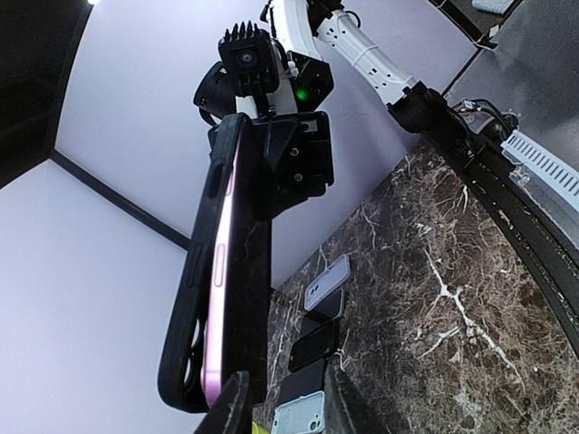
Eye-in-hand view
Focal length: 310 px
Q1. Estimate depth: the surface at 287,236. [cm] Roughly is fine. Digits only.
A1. 97

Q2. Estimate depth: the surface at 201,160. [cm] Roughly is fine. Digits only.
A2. 87

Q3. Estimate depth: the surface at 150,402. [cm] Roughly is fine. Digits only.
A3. 60

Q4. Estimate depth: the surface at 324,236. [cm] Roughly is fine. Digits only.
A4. 95

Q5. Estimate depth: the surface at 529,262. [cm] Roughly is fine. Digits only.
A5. 28

